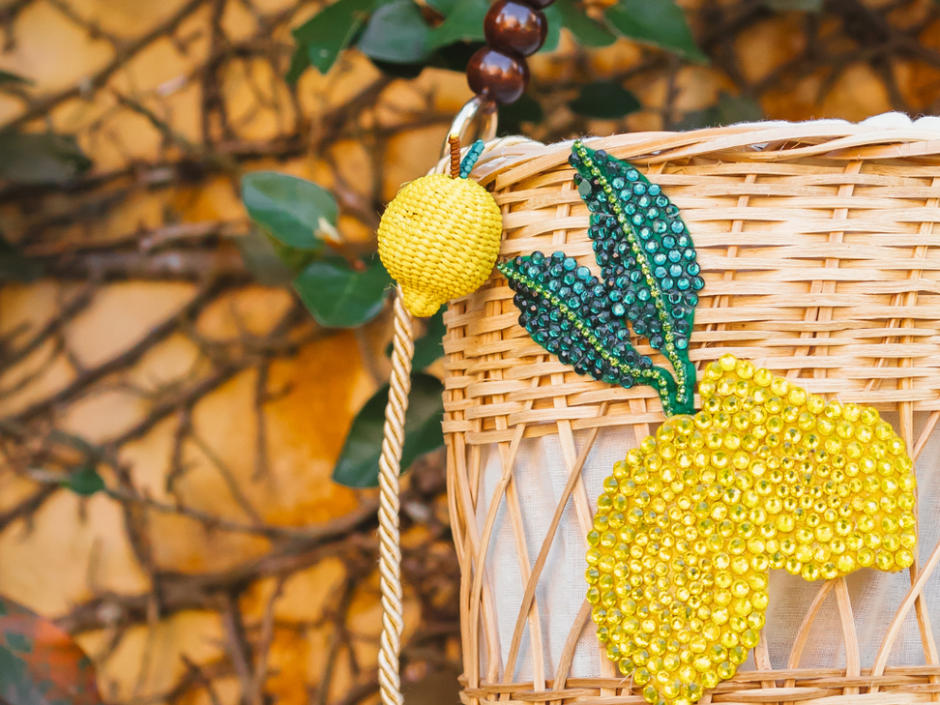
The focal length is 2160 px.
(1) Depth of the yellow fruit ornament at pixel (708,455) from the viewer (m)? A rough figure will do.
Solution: 0.55 m
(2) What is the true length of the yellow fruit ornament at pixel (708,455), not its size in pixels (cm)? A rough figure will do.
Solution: 13 cm
